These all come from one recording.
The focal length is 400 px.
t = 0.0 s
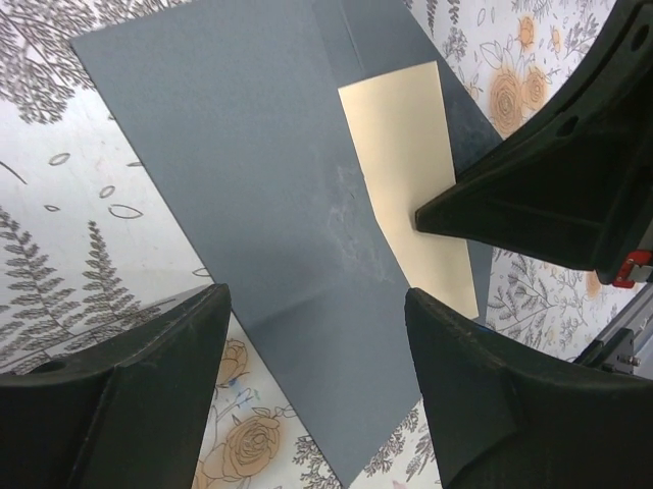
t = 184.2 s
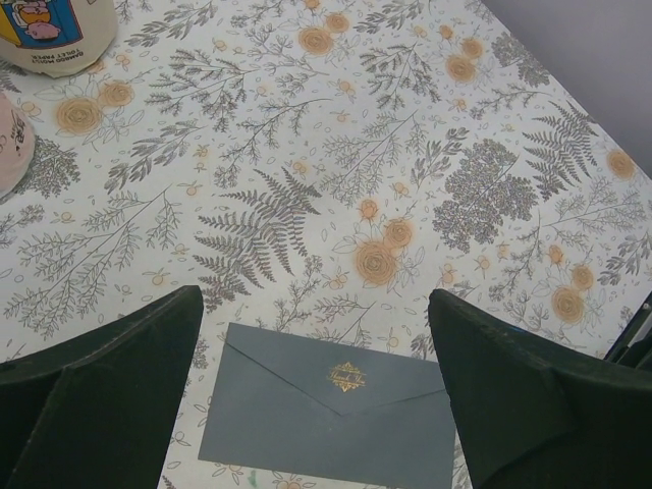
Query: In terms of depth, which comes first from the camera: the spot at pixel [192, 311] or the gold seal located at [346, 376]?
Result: The spot at pixel [192, 311], by the look of it.
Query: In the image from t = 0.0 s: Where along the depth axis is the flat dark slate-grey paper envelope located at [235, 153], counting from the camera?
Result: 5.9 in.
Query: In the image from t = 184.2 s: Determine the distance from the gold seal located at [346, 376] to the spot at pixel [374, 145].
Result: Close to 9.4 in.
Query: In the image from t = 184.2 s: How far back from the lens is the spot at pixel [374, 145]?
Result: 16.9 in from the camera.
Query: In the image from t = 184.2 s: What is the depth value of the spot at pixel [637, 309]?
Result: The spot at pixel [637, 309] sits about 17.5 in away.
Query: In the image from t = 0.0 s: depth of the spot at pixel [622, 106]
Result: The camera is 5.4 in from the spot at pixel [622, 106].
